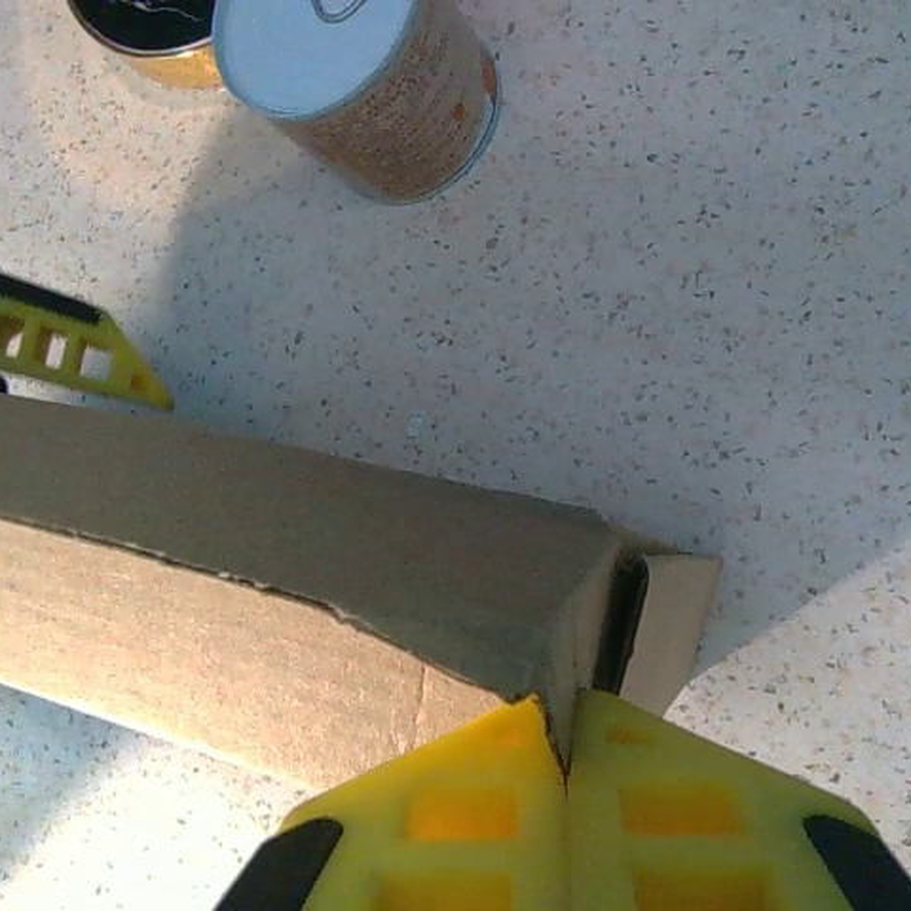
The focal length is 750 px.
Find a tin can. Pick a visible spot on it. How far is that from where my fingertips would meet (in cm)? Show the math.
Where the fingertips would meet: at (569, 739), depth ≈ 9.3 cm
Tin can: at (376, 88), depth ≈ 22.2 cm
Ahead = object depth − fingertip depth = 22.2 − 9.3 = 12.9 cm
Right of the fingertips ≈ -5.6 cm
Down from the fingertips ≈ -14.8 cm
Distance = √(ahead² + right² + down²) = √(12.9² + (-5.6)² + (-14.8)²) = 20.4 cm
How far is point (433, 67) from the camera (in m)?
0.232
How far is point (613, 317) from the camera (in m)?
0.250
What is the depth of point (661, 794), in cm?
7.1
